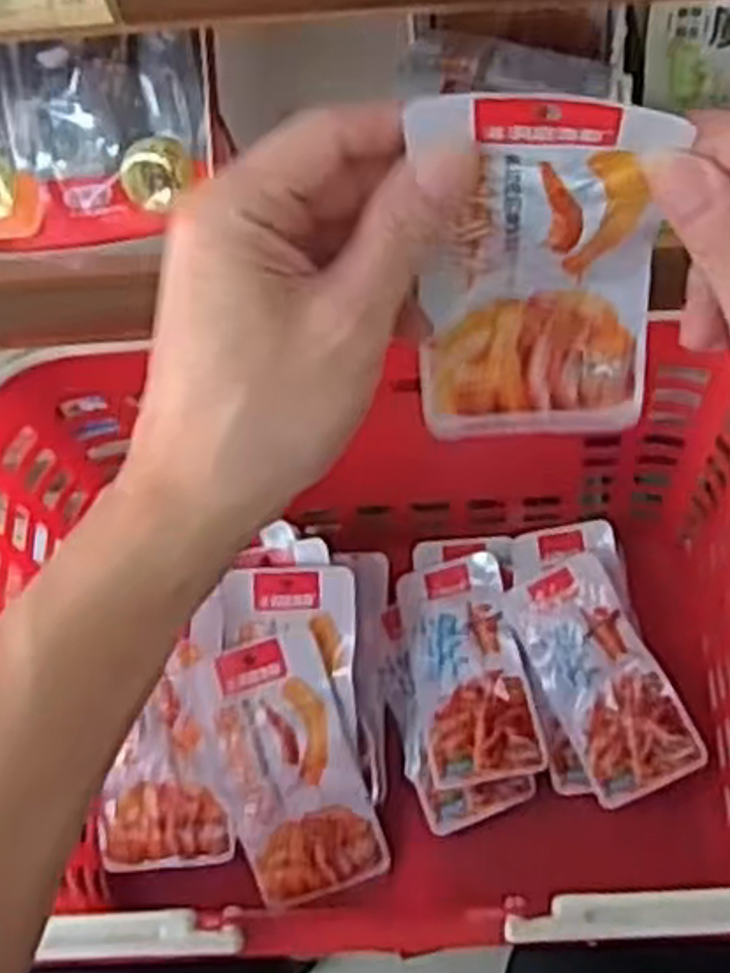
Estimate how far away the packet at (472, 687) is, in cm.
72.3
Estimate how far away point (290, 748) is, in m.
0.67
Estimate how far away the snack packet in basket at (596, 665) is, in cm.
70.3
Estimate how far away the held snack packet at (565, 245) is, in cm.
36.7
